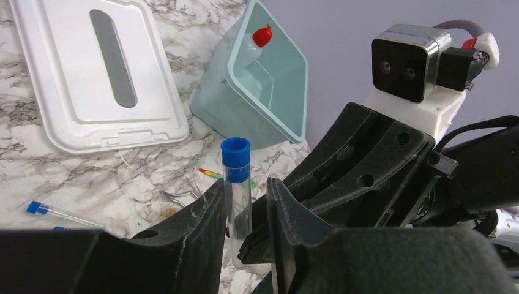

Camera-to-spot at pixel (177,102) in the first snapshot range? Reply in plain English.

482mm from the camera.

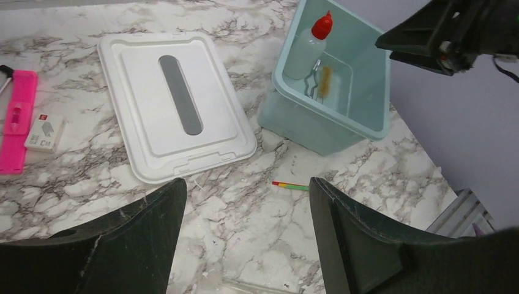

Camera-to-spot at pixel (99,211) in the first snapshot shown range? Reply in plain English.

345mm.

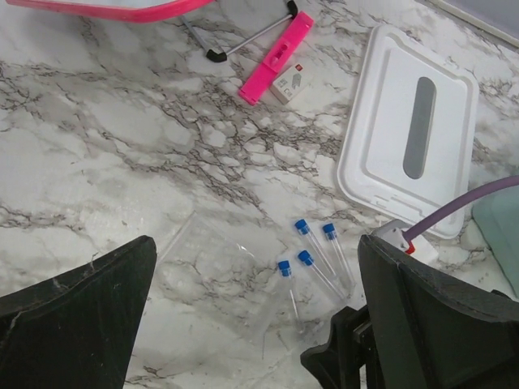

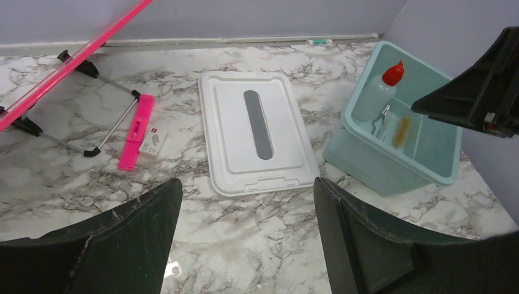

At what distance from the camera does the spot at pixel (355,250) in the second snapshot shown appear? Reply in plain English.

81mm from the camera.

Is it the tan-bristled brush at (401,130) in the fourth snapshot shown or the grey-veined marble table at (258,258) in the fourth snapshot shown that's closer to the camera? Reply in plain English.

The grey-veined marble table is the nearer one.

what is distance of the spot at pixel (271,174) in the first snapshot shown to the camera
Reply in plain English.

Approximately 653mm.

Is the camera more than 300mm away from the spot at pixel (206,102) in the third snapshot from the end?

yes

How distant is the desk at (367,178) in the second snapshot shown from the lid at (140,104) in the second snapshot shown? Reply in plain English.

The distance is about 471mm.

